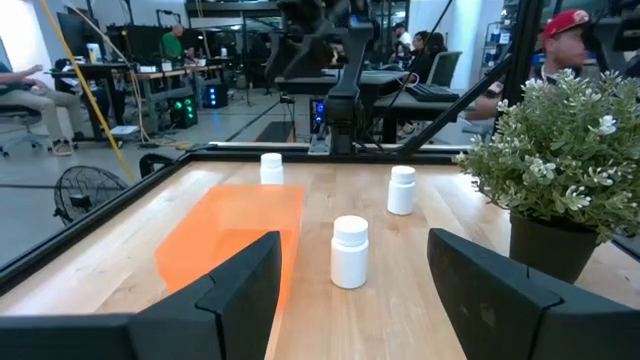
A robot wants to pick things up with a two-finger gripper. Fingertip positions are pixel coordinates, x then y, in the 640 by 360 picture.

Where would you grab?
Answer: [[321, 248], [376, 250]]

